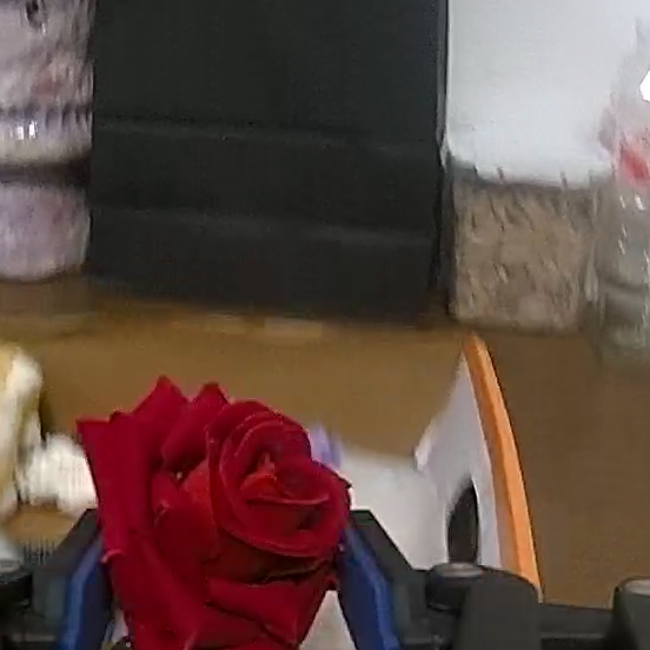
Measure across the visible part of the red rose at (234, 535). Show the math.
Actual size ~ 3.4 cm
Endpoints: (101, 526), (337, 543)
Size in the image = sqrt((337 - 101)**2 + (543 - 526)**2) = 237 px
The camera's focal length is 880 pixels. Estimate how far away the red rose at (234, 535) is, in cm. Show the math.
Depth = focal length * actual size / size in the image = 880 * 3.4 / 237 = 12.6 cm
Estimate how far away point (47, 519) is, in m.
0.376
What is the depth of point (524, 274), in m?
0.584
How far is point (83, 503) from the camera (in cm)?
37.7
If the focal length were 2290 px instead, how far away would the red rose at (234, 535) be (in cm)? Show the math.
Depth = focal length * actual size / size in the image = 2290 * 3.4 / 237 = 32.9 cm
